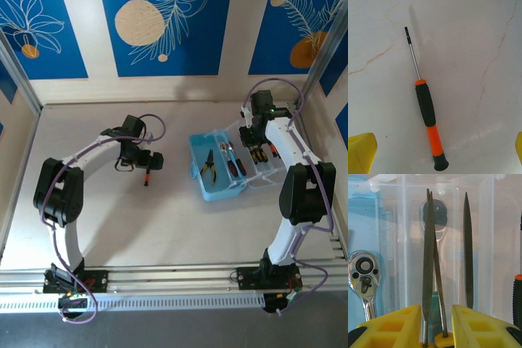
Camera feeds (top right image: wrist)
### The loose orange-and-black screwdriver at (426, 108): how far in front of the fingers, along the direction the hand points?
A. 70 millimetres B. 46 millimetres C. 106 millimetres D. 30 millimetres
B. 46 millimetres

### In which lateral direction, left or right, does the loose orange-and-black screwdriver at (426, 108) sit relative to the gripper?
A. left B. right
A. left

